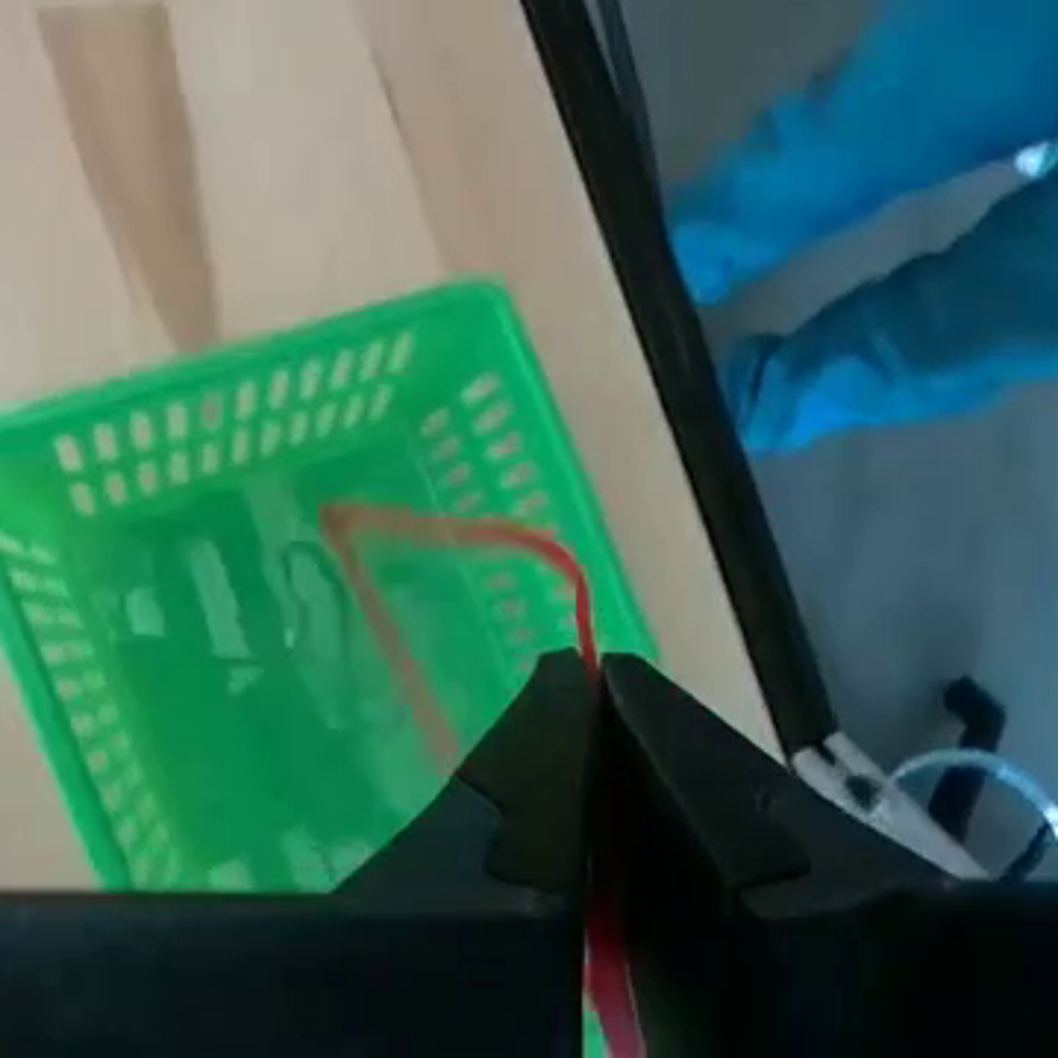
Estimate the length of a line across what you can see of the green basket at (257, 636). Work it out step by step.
Physical size ≈ 11.3 cm
Opposite edges: (25, 703), (587, 478)
Size in pixels = √((587 − 25)² + (703 − 478)²) = 605 px
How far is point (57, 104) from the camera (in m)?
0.229
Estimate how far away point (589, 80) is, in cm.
28.4
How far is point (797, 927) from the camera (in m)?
0.050
